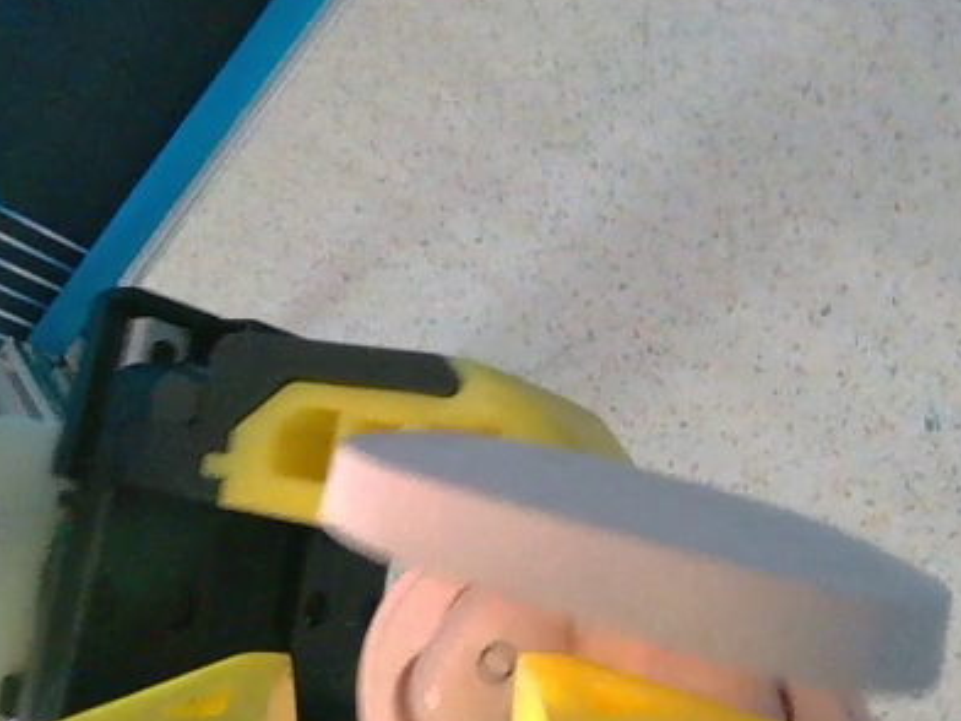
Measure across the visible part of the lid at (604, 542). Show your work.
Real span ≈ 5.9 cm
Endpoints: (332, 461), (945, 645)
Span in the image = √((945 - 332)² + (645 - 461)²) = 640 px
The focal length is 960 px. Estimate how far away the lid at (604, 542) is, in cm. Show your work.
Distance from the camera = focal length × real span / span in the image = 960 × 5.9 / 640 = 8.8 cm
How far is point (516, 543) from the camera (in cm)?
8.7
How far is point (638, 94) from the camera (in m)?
0.50
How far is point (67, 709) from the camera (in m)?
0.15
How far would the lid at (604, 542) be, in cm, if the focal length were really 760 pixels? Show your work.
Distance from the camera = focal length × real span / span in the image = 760 × 5.9 / 640 = 7.0 cm
